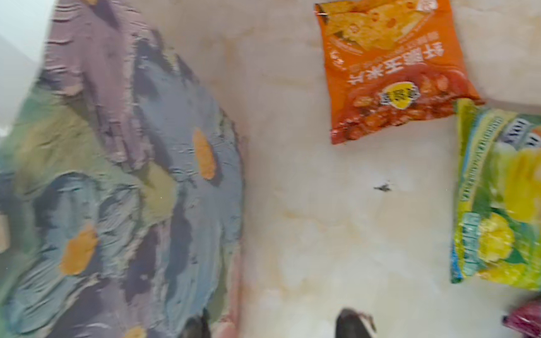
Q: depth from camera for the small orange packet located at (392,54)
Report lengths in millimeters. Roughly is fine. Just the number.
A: 398
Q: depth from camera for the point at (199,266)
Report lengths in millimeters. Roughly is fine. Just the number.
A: 289
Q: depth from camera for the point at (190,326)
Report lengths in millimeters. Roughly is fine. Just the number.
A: 95
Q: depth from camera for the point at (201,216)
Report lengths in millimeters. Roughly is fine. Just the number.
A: 293
